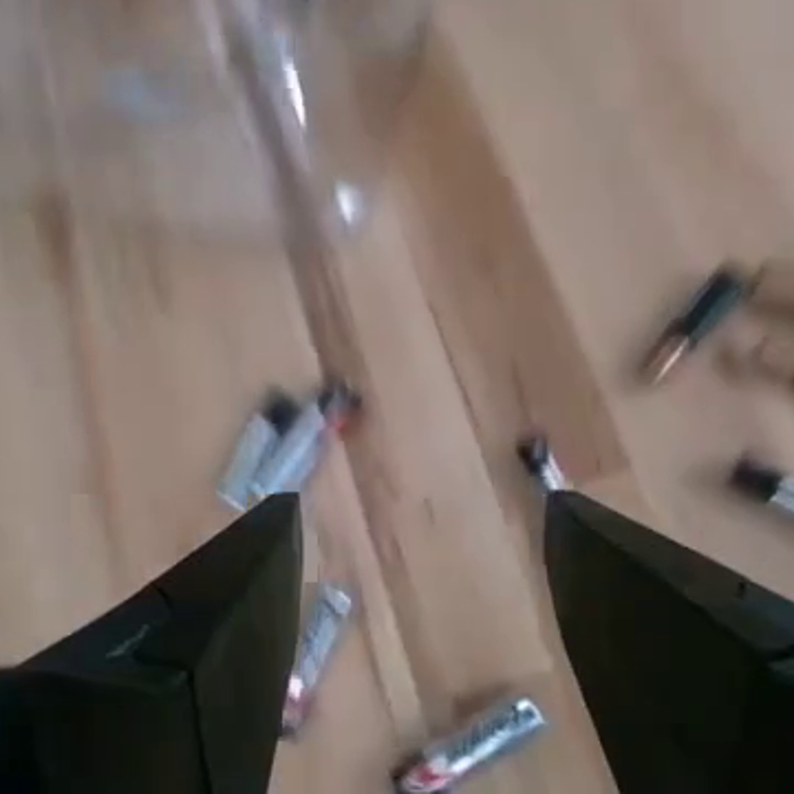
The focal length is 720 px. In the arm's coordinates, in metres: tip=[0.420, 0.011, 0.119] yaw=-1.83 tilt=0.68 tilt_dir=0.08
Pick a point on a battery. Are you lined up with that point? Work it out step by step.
Battery: pixel (331, 609)
Spot straight below the gripper: (504, 563)
Gap right in the picture ≈ -0.057 m
Gap up in the picture ≈ -0.014 m
Picture right, in the arm's axes = (cos(yaw), sin(yaw)) = (cos(-1.83), sin(-1.83)) = (-0.256, -0.967)
Picture up, in the arm's axes = (-sin(yaw), cos(yaw)) = (0.967, -0.256)
Move = gap right * picture right + gap up * picture up = -0.057 * (-0.256, -0.967) + (-0.014) * (0.967, -0.256) = (0.001, 0.059) m
Target = tip + move = (0.420, 0.011) + (0.001, 0.059) = (0.421, 0.070) m
Length of the move = sqrt(0.001^2 + 0.059^2) = 0.059 m
Lined up (within 0.02 m)? 0.059 >= 0.02, so no
